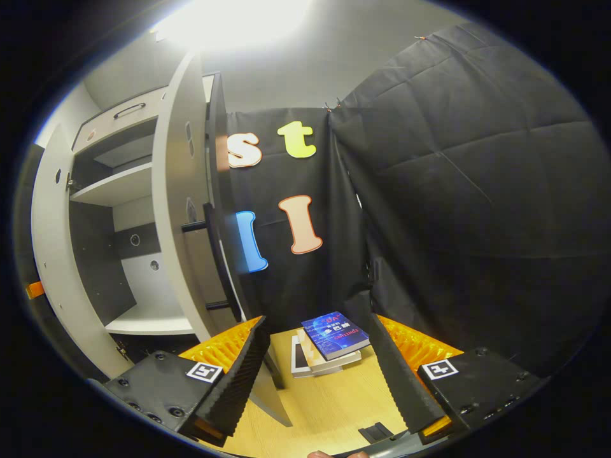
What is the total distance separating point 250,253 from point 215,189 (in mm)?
548

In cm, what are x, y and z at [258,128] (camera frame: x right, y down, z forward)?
(-26.5, -61.6, 96.8)

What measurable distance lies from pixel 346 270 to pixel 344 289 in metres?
0.121

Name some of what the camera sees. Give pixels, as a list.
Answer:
- desk [323,407]

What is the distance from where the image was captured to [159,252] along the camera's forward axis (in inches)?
22.60

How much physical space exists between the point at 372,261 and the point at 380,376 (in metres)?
0.640

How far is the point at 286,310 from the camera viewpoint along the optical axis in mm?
958

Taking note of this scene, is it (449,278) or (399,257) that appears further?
(399,257)

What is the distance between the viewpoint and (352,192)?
1.000 m

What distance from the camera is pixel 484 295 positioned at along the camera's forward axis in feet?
1.368

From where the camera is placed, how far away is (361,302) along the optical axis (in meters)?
1.003

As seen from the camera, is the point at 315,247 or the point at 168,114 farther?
the point at 315,247

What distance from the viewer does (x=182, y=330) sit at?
344mm

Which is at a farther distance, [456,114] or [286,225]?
[286,225]

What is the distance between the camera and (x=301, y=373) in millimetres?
514

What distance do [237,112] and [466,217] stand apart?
3.972ft

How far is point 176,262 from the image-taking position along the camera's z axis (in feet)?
0.495

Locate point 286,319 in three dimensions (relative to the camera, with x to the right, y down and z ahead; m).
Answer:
(-0.107, 0.529, 0.957)
